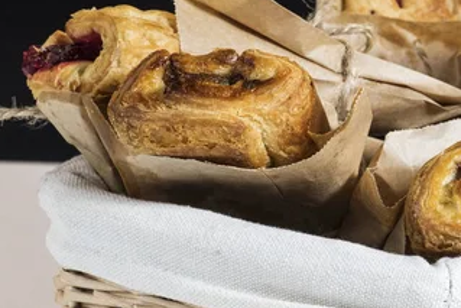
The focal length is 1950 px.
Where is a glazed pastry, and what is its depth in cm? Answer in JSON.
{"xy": [217, 107], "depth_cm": 68.2}
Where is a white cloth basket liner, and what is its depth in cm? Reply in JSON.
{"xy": [399, 281], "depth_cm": 64.9}
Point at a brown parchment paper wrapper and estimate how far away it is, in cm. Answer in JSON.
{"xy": [314, 52], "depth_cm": 77.7}
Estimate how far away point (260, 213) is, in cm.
71.9
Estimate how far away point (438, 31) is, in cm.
82.7
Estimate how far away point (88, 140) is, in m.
0.725
